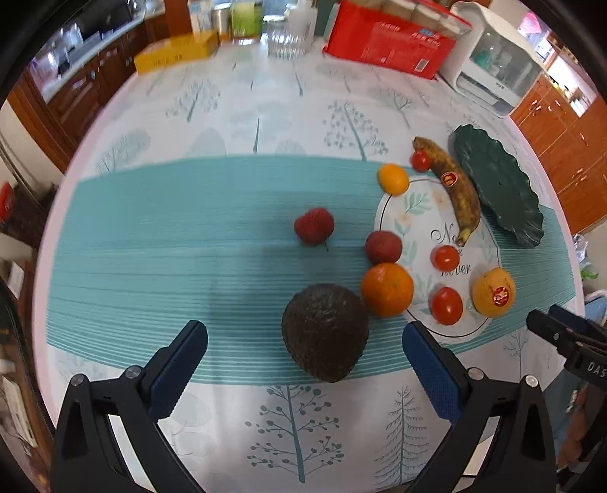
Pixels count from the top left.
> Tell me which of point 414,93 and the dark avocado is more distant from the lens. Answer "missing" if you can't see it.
Point 414,93
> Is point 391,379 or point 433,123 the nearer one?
Point 391,379
